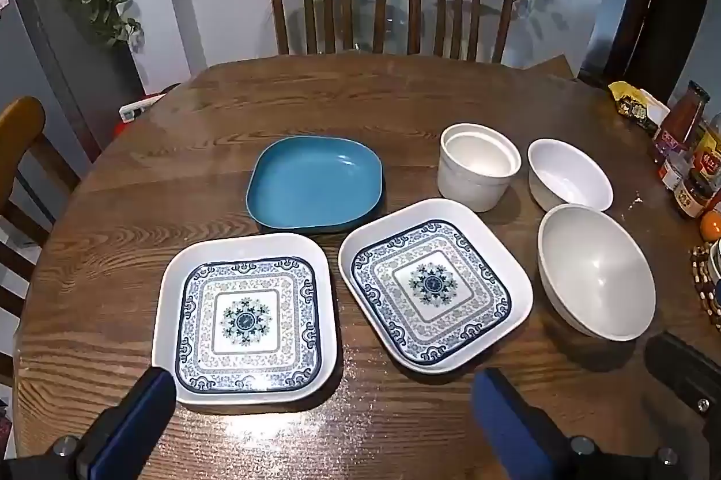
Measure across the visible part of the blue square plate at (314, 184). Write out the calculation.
Real span ≈ 13.6 cm
Edges: (248, 184), (384, 184)
Span in the image = 384 - 248 = 136 px
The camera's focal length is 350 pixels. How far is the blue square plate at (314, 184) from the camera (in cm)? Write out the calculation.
Depth = focal length · real span / span in the image = 350 · 13.6 / 136 = 35.0 cm
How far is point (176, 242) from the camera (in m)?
0.334
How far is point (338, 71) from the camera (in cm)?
51.6
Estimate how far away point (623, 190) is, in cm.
36.9
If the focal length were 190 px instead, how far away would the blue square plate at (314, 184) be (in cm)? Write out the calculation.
Depth = focal length · real span / span in the image = 190 · 13.6 / 136 = 19.0 cm
